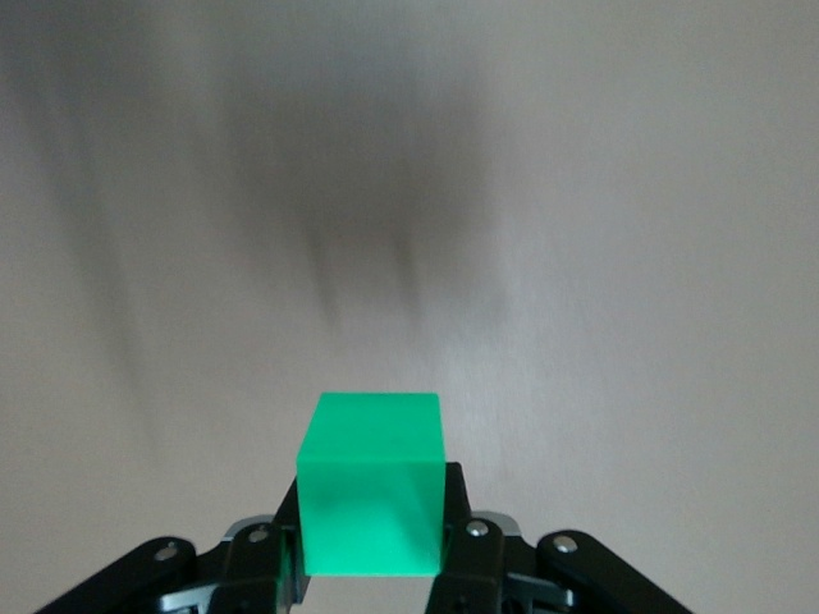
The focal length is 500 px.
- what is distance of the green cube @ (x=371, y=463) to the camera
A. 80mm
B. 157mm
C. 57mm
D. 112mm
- D.
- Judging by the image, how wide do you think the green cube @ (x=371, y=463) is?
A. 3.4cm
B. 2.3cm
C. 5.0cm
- A.
